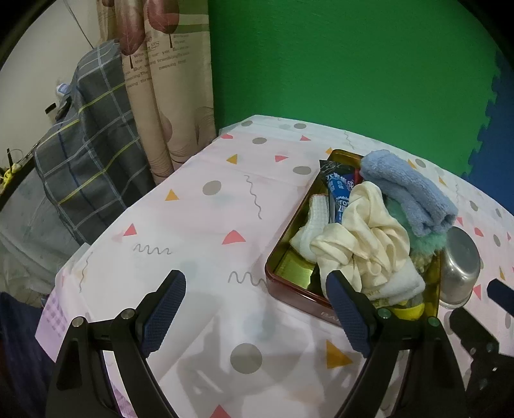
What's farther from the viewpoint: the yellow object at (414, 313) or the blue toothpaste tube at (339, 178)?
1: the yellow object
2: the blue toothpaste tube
2
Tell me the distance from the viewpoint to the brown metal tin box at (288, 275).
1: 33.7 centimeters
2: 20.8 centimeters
2
